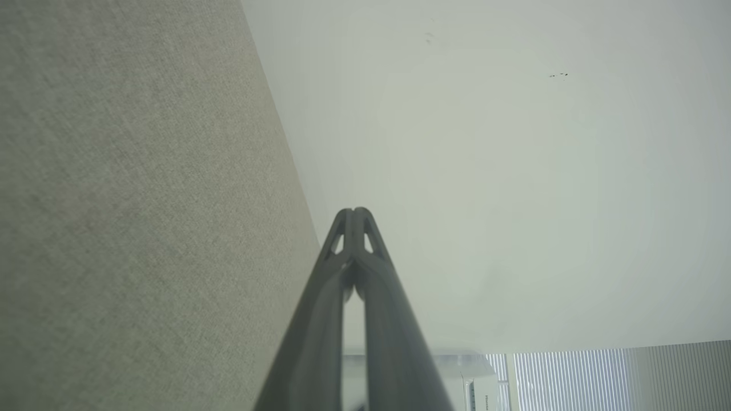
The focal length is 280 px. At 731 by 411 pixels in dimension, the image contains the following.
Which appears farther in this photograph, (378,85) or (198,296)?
(378,85)

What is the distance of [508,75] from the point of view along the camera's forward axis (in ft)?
1.79

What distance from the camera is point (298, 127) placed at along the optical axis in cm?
63.3

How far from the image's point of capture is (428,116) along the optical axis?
0.60 m

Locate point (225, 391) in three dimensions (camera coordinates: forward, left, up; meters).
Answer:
(0.215, 0.108, -0.156)

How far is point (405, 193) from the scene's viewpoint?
0.73 m

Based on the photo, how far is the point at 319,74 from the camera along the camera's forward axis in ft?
1.85

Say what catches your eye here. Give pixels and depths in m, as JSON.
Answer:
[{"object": "wall", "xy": [485, 171], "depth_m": 0.678}, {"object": "cushion", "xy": [113, 200], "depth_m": 0.144}]

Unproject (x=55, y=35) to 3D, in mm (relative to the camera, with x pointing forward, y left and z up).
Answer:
(120, 142, 74)

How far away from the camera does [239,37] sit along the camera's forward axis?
0.29 metres

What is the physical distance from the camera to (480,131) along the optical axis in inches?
24.30

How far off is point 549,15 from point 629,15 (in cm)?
14.2

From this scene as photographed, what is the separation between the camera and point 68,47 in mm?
125

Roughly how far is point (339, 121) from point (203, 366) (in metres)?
0.52

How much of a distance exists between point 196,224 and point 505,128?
619 mm

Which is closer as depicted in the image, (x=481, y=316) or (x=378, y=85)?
(x=378, y=85)

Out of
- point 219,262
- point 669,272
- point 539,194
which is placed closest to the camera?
point 219,262

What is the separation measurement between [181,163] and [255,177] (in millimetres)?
97
